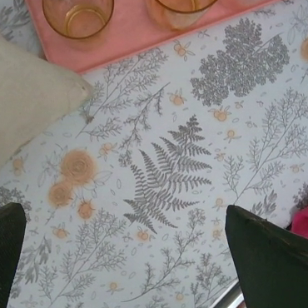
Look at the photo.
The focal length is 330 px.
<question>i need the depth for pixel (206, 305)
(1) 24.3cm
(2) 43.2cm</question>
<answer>(2)</answer>
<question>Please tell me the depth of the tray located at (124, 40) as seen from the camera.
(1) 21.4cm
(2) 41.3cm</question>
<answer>(2)</answer>
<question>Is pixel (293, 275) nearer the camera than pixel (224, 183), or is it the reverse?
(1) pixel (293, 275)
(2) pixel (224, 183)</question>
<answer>(1)</answer>
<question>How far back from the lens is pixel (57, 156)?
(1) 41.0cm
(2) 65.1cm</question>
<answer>(1)</answer>
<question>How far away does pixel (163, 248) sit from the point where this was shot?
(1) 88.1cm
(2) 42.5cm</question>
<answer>(2)</answer>
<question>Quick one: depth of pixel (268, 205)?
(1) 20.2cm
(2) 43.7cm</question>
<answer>(2)</answer>
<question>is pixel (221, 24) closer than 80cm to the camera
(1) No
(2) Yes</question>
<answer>(2)</answer>
